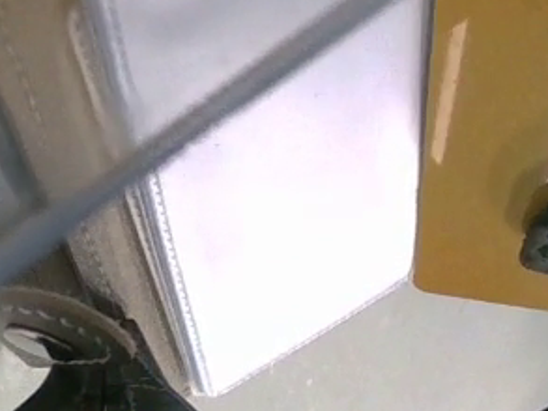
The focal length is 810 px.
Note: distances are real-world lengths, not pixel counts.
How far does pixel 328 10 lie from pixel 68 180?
0.047 metres

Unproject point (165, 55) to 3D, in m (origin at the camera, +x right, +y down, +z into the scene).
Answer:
(-0.016, -0.021, 0.115)

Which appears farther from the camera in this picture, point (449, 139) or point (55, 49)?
point (449, 139)

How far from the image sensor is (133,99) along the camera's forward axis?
11.5 cm

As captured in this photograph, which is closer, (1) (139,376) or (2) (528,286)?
(1) (139,376)

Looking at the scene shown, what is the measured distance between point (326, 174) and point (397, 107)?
0.054 ft

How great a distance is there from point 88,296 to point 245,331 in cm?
3.4

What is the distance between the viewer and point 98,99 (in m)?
0.114

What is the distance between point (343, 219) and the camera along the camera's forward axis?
152 mm

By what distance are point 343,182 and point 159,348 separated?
4.5 centimetres

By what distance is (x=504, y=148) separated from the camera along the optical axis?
15.1 cm

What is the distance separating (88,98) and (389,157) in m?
0.059

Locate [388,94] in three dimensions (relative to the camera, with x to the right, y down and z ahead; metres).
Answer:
(0.018, -0.019, 0.142)

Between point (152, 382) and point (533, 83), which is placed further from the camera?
point (533, 83)

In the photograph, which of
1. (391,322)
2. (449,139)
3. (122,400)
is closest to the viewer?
(122,400)

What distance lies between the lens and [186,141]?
122 mm

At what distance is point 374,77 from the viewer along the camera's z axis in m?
0.138

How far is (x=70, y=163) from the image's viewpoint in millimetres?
118

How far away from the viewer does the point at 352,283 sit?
0.539ft

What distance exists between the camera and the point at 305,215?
14.5 cm

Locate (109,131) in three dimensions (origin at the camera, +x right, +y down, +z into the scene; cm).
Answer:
(-2.4, -1.1, 11.7)

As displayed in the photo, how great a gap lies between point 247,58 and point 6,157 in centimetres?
3.9

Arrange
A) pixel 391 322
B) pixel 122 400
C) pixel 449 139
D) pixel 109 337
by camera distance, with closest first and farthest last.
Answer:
pixel 122 400
pixel 109 337
pixel 449 139
pixel 391 322
